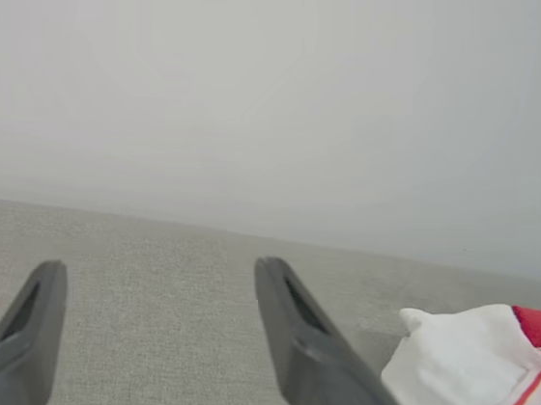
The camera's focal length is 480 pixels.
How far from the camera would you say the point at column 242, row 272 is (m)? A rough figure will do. 0.41
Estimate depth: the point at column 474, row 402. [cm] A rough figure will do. 29
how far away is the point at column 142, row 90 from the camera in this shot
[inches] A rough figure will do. 22
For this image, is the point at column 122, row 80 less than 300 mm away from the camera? Nope.
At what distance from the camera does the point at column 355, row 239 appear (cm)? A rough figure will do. 76
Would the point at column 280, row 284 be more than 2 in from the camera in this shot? Yep.
